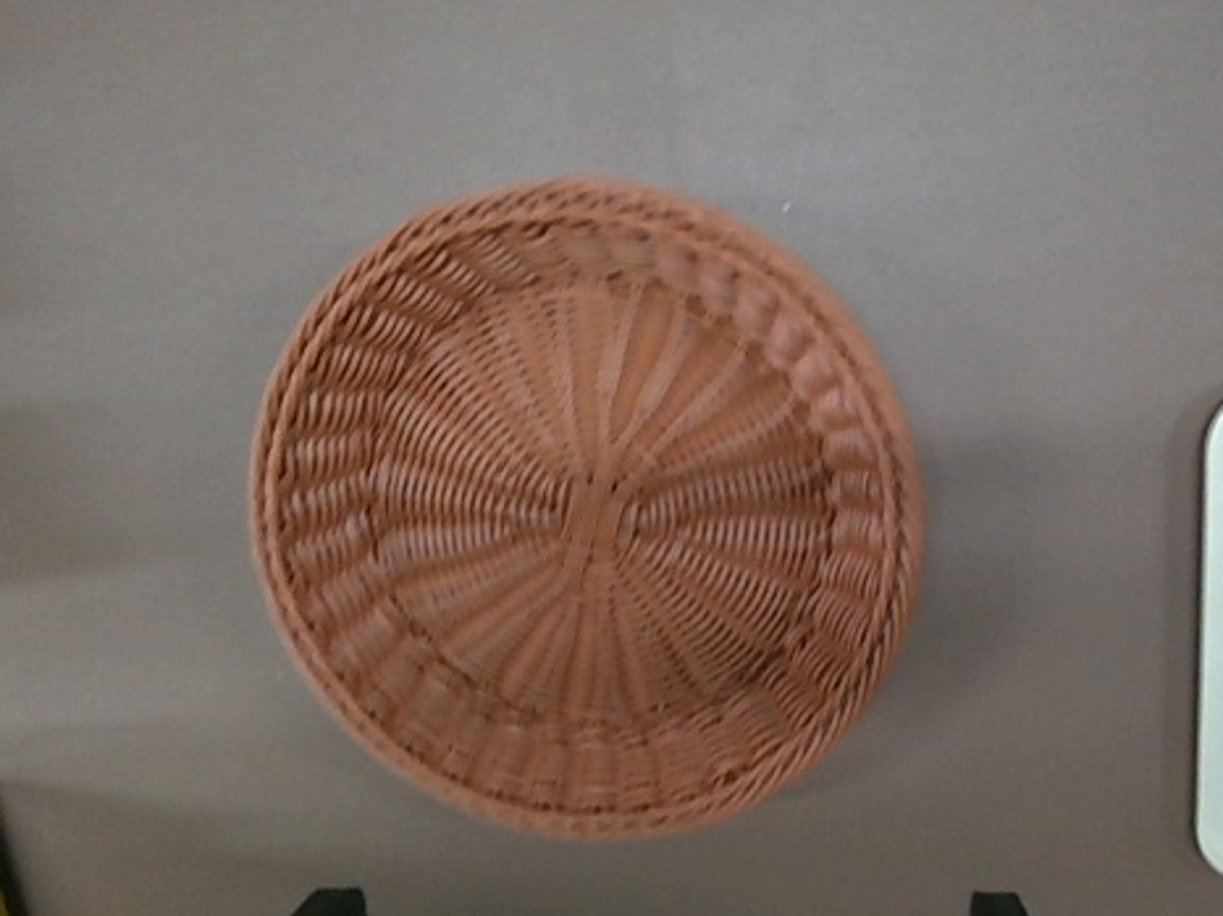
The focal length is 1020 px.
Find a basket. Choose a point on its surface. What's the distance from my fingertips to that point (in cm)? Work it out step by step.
Where the fingertips would meet: at (677, 906), depth ~ 16.3 cm
Basket: at (583, 499), depth ~ 47.7 cm
Ahead = object depth - fingertip depth = 47.7 - 16.3 = 31.4 cm
Right of the fingertips ~ -6.7 cm
Down from the fingertips ~ -9.0 cm
Total distance = sqrt(ahead**2 + right**2 + down**2) = sqrt(31.4**2 + (-6.7)**2 + (-9.0)**2) = 33.3 cm
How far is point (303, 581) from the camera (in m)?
0.455
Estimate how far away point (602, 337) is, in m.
0.456
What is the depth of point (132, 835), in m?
0.547
